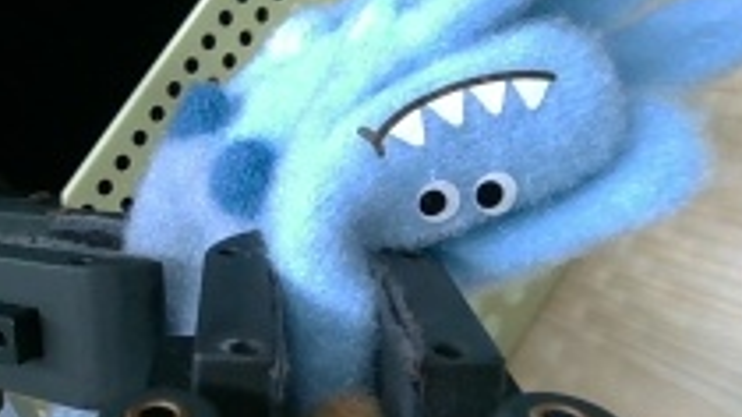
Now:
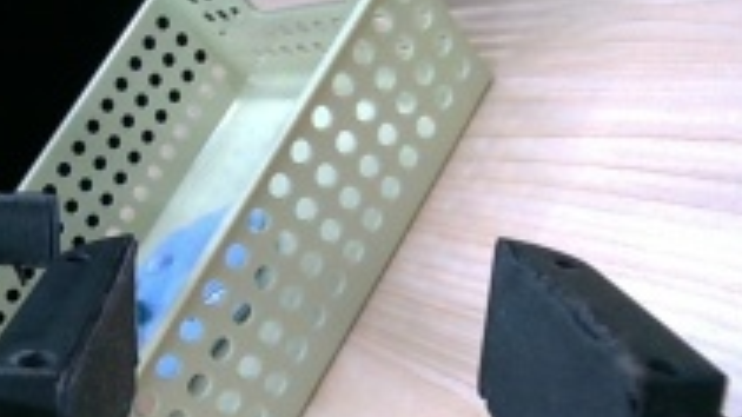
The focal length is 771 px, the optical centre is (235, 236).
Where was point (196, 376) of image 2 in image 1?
hidden
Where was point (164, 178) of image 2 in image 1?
hidden
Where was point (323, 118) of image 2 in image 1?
hidden
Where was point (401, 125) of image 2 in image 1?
hidden
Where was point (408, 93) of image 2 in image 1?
hidden
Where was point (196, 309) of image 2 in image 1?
hidden
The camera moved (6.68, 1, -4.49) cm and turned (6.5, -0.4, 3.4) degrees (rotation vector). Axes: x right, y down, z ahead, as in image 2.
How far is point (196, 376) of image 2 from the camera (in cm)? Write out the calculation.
Same point in image 1: hidden, so can't triangulate
Estimated depth ~ 27.7 cm
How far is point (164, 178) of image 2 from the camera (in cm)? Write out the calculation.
Same point in image 1: hidden, so can't triangulate
Estimated depth ~ 46.9 cm
